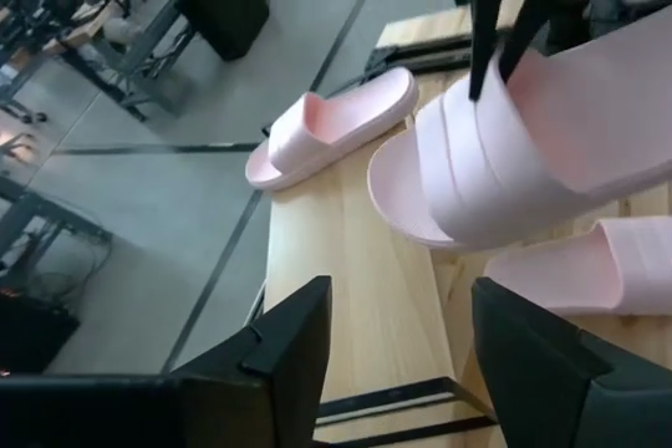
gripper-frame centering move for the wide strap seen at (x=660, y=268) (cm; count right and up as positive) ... (26, -11)
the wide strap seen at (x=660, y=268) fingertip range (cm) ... 37
